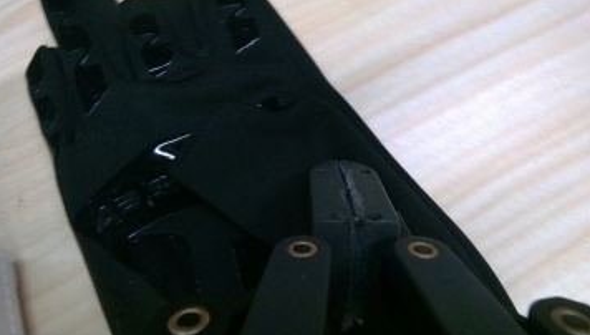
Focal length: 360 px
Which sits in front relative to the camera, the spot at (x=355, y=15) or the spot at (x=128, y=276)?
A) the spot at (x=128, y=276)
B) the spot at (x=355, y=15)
A
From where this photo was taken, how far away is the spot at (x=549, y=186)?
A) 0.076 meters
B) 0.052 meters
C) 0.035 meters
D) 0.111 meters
D
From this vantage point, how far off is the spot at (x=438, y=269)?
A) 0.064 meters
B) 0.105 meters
A
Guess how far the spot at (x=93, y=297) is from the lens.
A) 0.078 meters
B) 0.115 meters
B
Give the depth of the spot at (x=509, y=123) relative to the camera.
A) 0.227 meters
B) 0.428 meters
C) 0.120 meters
C
